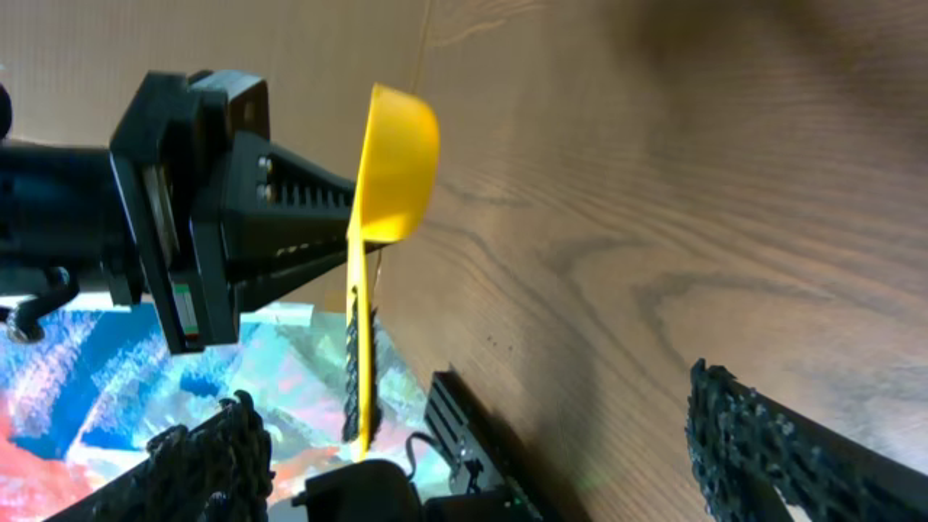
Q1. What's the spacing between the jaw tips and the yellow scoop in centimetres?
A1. roughly 11.6cm

